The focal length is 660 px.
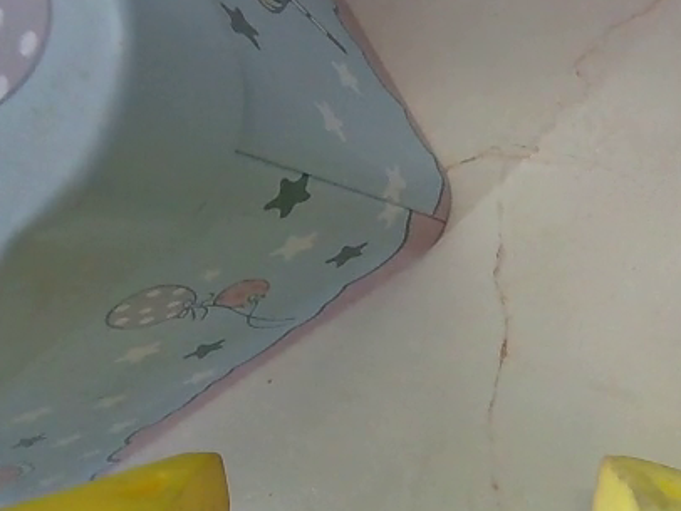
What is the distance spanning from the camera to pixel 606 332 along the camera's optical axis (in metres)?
0.103

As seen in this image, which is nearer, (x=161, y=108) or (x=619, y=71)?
(x=161, y=108)

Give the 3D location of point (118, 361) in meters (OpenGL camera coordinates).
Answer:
(-0.033, -0.016, -0.102)

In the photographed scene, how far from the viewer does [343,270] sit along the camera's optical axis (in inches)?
4.55

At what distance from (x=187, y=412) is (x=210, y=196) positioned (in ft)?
0.291

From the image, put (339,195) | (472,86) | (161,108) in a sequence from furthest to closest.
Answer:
(472,86), (339,195), (161,108)

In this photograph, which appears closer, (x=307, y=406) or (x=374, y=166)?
(x=374, y=166)

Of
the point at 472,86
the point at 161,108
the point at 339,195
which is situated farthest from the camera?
the point at 472,86

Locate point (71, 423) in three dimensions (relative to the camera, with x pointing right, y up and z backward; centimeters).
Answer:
(-4.6, -2.9, -11.8)

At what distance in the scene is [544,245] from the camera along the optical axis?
11.0 centimetres

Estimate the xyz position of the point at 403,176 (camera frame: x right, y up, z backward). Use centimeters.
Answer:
(1.0, 1.3, -10.5)

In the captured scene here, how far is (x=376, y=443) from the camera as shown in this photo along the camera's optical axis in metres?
0.124

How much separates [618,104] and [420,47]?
0.040 m

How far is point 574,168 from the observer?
10.8 centimetres

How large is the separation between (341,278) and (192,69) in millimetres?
59

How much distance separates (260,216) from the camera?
0.275 ft

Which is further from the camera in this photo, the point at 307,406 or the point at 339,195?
the point at 307,406

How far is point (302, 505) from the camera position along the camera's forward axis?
132mm

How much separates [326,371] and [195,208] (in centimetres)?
6.5

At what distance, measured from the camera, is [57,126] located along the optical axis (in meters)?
0.062

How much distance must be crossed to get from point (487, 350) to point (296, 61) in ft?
0.191

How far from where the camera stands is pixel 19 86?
65mm

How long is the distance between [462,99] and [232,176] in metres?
0.061
